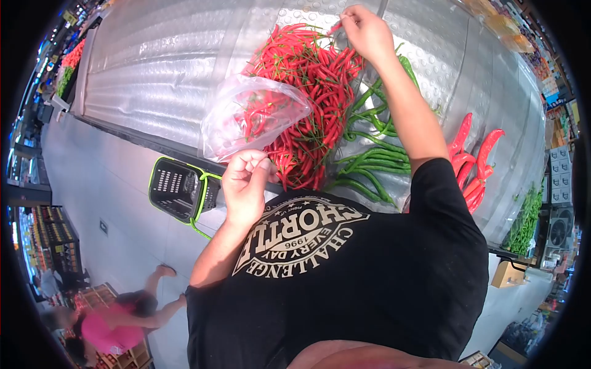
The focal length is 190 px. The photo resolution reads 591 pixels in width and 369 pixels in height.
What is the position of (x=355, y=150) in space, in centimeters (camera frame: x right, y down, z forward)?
(16.5, -9.3, 52.3)

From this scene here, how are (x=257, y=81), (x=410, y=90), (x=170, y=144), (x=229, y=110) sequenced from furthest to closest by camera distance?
1. (x=170, y=144)
2. (x=229, y=110)
3. (x=257, y=81)
4. (x=410, y=90)

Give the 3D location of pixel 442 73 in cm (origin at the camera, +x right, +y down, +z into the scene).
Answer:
(42.8, -32.1, 36.6)

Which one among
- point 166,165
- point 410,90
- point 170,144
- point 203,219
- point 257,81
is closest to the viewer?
point 410,90

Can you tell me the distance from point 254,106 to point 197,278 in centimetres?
46.5

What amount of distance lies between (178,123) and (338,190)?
0.624 meters

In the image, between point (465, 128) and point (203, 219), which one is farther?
point (203, 219)

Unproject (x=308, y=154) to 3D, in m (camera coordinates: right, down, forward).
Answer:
(0.031, -0.073, 0.503)

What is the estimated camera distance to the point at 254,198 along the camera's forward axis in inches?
10.99

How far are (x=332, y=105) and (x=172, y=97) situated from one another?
589mm

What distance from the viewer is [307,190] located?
0.547m

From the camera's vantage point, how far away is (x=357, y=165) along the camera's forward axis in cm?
50.6

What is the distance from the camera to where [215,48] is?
0.456m

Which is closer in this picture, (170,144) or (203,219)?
(170,144)

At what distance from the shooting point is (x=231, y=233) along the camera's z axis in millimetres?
303

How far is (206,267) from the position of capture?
1.048 ft

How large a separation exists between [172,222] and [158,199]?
0.375 meters

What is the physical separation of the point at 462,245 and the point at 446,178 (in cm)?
13.8

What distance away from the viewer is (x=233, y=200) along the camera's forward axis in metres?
0.281

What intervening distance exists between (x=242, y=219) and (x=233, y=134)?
29.4 centimetres

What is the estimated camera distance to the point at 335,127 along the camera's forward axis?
0.455 m

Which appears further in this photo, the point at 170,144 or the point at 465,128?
the point at 170,144

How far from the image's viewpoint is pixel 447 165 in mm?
263
